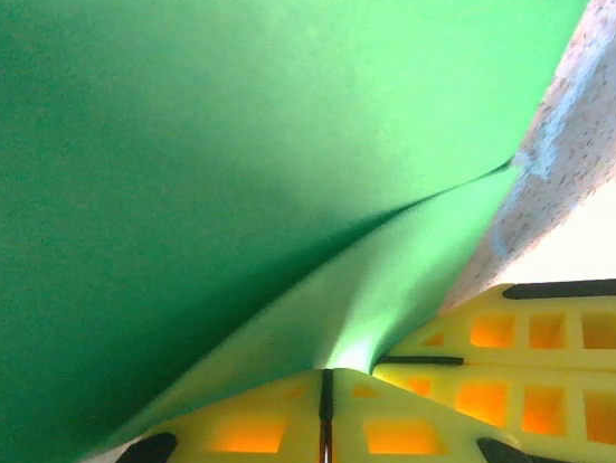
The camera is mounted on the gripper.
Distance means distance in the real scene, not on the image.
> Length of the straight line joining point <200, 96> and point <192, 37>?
0.5 cm.
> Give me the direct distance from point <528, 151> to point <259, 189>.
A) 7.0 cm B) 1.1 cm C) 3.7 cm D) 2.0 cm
A
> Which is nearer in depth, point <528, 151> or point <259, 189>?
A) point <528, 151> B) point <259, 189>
B
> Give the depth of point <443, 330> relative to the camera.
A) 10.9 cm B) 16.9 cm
A
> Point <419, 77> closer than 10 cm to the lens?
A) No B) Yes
B
